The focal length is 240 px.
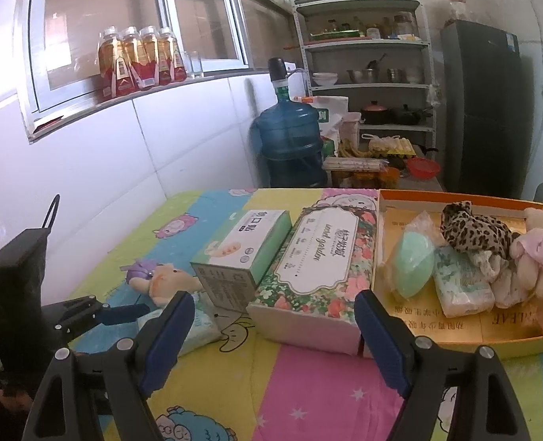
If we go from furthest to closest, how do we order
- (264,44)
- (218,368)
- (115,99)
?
(264,44) > (115,99) > (218,368)

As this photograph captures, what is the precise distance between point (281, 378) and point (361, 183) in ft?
2.943

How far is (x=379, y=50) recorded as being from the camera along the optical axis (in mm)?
1531

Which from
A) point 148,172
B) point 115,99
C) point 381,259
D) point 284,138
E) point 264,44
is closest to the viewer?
point 381,259

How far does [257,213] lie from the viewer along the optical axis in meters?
0.252

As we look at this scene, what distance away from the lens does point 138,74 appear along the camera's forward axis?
42.8cm

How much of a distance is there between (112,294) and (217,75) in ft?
2.464

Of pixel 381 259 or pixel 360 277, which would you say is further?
pixel 381 259

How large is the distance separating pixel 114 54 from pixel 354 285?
1.982 ft

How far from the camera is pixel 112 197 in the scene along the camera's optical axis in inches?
16.68

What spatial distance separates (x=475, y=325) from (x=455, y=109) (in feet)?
6.415

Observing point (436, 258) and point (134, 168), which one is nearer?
point (436, 258)

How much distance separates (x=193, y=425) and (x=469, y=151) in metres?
2.000

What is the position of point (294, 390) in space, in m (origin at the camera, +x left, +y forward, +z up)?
(-0.017, 0.151, -0.128)

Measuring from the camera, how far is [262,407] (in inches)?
5.62

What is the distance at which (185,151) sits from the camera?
0.626 meters

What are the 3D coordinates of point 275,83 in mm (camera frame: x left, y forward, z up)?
(-14, 863, 550)

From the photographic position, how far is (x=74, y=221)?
341mm

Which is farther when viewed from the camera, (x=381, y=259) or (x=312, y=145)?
(x=312, y=145)

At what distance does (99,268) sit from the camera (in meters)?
0.352

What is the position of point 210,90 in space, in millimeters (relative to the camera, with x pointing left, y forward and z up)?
(200, 696, 423)

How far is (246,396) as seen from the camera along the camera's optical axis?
0.502ft

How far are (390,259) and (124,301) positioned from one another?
1.052 feet
